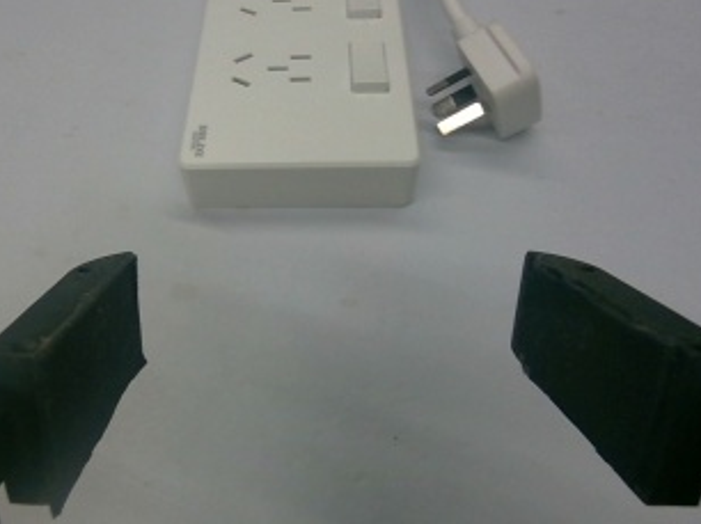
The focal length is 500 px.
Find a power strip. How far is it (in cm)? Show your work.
Position in the image: (301, 133)
Edge pixels: (193, 91), (408, 91)
Size in the image = 408 - 193 = 215 px
Physical size ≈ 8.2 cm
Distance from the camera = focal length * physical size / size in the image = 500 * 8.2 / 215 = 19.1 cm
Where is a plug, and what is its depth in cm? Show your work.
Position in the image: (493, 90)
Edge pixels: (466, 34), (497, 134)
Size in the image = sqrt((497 - 466)^2 + (134 - 34)^2) = 105 px
Physical size ≈ 4.0 cm
Distance from the camera = focal length * physical size / size in the image = 500 * 4.0 / 105 = 19.0 cm
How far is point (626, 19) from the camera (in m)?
0.23
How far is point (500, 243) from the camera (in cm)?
17.8
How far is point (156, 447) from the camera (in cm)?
15.1
